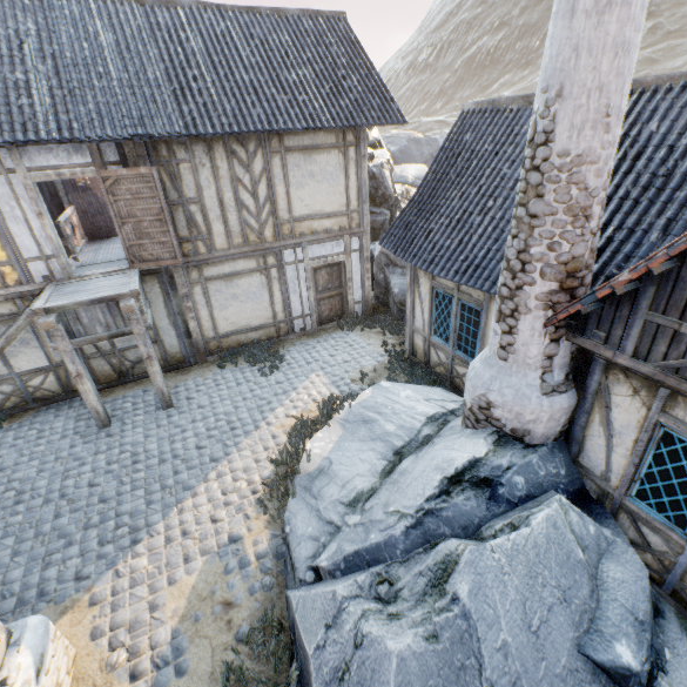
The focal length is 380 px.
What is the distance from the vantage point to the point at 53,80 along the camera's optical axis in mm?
7989

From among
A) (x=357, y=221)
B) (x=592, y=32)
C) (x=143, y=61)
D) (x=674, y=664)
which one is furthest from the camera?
(x=357, y=221)

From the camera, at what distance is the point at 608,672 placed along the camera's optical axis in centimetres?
374

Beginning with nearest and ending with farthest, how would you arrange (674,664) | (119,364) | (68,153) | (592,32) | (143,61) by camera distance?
(592,32), (674,664), (68,153), (143,61), (119,364)

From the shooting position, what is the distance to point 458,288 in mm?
7926

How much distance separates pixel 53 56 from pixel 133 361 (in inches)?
275

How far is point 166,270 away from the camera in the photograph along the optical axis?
385 inches

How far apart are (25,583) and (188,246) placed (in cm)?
741

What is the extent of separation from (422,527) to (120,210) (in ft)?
29.7

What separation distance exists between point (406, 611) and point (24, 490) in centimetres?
773

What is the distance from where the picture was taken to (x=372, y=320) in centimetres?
1262

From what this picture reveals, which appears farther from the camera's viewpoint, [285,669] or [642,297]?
[285,669]

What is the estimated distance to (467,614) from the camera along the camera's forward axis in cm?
364

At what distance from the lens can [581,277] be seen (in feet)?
15.3

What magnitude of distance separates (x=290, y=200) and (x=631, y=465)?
9.47m

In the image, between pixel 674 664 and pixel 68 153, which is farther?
pixel 68 153

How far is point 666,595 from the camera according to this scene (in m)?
4.78

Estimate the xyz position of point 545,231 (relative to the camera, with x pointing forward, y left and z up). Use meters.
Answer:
(4.49, -2.44, 1.34)

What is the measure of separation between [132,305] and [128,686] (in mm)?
6111

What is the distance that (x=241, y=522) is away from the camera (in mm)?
6397

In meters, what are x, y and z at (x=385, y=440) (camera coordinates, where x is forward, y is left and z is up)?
(7.19, -0.82, -1.88)

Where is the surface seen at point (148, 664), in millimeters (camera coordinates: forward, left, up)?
(4713, 2439, -4019)
